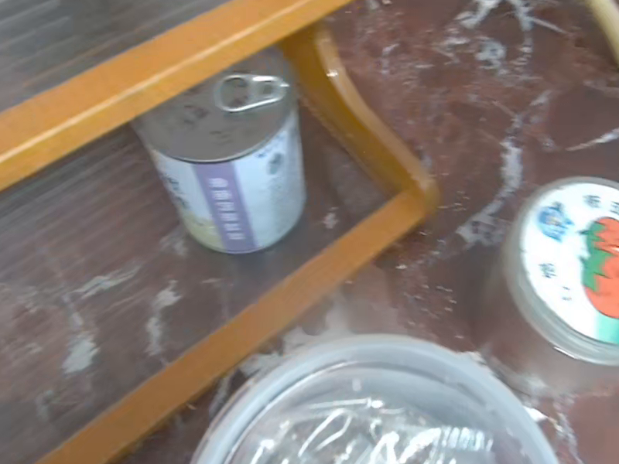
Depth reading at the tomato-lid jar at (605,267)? 22 cm
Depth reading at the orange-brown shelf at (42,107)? 17 cm
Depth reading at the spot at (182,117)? 25 cm
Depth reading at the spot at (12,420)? 29 cm
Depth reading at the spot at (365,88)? 38 cm
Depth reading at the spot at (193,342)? 30 cm
